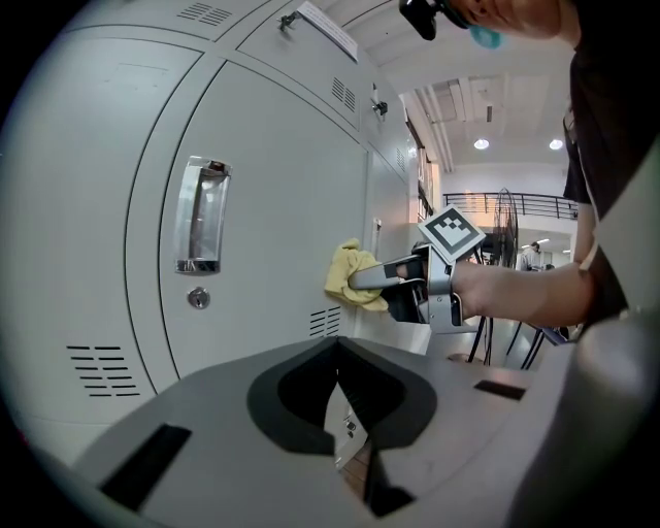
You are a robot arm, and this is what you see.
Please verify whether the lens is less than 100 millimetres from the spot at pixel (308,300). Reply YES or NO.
NO
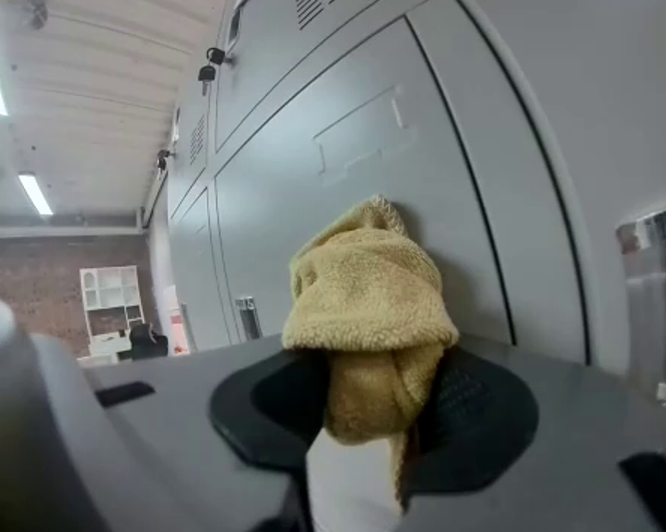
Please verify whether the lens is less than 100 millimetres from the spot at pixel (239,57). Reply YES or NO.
NO
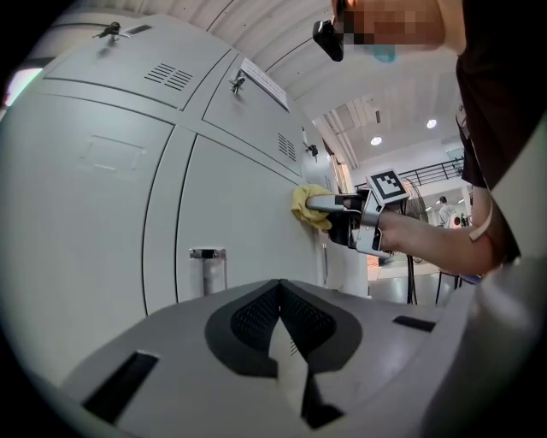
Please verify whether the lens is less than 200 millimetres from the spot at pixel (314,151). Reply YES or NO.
NO
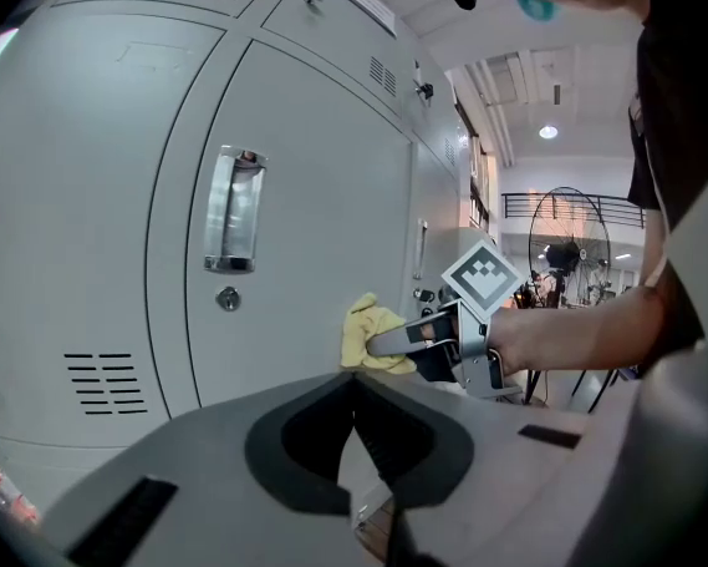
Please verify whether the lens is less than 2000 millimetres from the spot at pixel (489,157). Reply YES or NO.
NO
